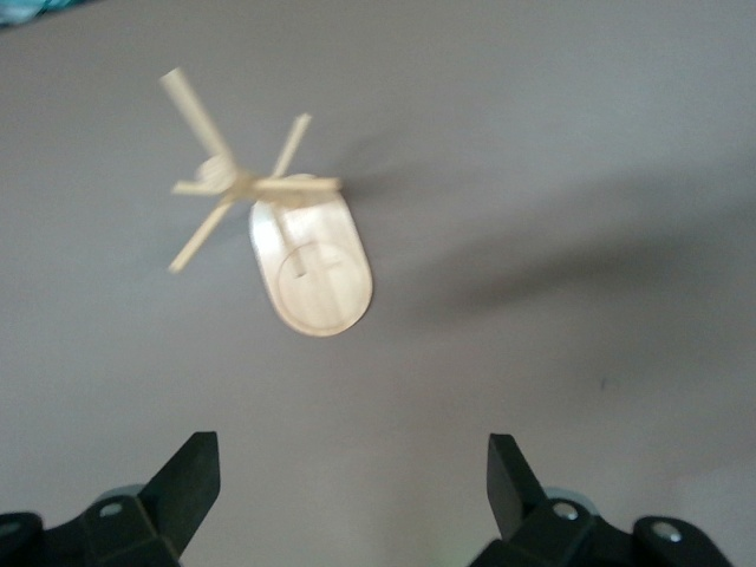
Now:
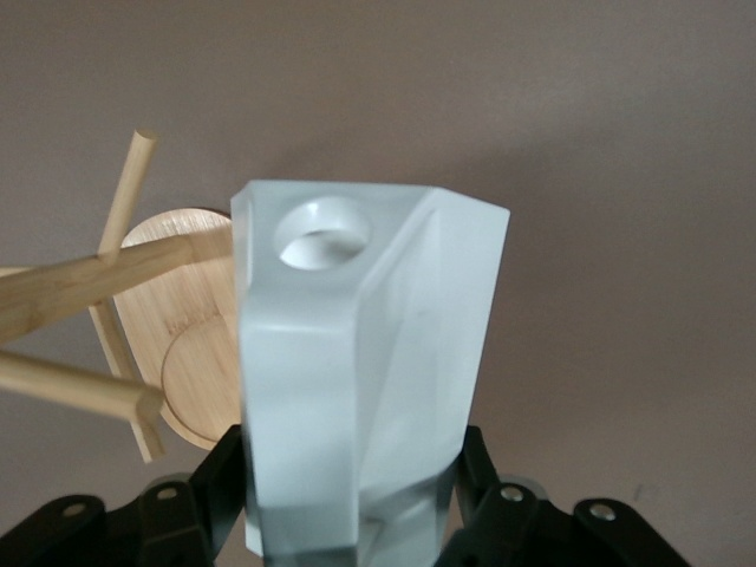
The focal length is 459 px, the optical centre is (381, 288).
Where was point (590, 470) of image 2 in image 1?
[567, 364]
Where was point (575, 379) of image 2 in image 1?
[553, 295]
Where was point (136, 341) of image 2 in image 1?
[264, 258]
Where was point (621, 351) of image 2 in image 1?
[585, 276]
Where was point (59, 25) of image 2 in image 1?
[234, 71]
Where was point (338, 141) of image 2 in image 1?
[391, 134]
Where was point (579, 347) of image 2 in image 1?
[554, 272]
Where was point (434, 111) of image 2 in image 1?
[451, 115]
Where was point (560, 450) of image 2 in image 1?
[544, 348]
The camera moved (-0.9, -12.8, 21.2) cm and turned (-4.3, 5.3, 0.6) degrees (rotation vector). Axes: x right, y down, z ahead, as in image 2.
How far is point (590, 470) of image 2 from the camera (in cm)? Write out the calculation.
In image 1: (567, 364)
Lens distortion: small
Corrected for the turn = (567, 364) rotated by (4.3, -5.3, -0.6) degrees = (518, 325)
Parallax in y = 325 - 470 = -145 px
Pixels from centre = 325 - 288 = 37 px
Depth = (focal length · move down - pixels from centre · move ahead) / parallax = (459 · (-12.8) - 37 · 21.2) / (-145) = (-5875.2 - 784.4) / (-145) = -6659.6 / (-145) = 45.9 cm
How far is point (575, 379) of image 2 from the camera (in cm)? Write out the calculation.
In image 1: (553, 295)
Lens distortion: small
Corrected for the turn = (553, 295) rotated by (4.3, -5.3, -0.6) degrees = (506, 259)
Parallax in y = 259 - 379 = -120 px
Pixels from centre = 259 - 288 = -29 px
Depth = (focal length · move down - pixels from centre · move ahead) / parallax = (459 · (-12.8) - (-29) · 21.2) / (-120) = (-5875.2 - (-614.8)) / (-120) = -5260.4 / (-120) = 43.8 cm
